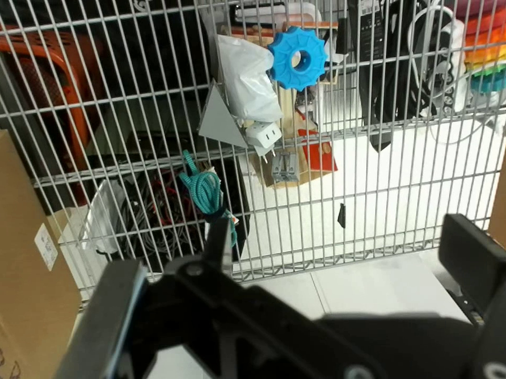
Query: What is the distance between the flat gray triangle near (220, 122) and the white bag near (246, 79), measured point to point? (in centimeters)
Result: 7.3
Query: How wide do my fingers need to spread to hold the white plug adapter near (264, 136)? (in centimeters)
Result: 4.9
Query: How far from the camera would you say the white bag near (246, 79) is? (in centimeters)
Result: 50.1
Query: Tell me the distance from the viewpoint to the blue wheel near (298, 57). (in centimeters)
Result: 52.4
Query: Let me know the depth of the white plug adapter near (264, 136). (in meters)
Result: 0.557
